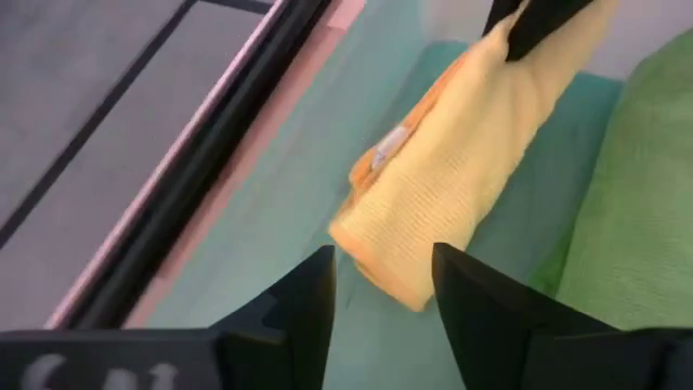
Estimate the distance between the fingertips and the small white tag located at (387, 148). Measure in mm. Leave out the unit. 52
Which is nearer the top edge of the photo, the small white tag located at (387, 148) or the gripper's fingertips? the small white tag located at (387, 148)
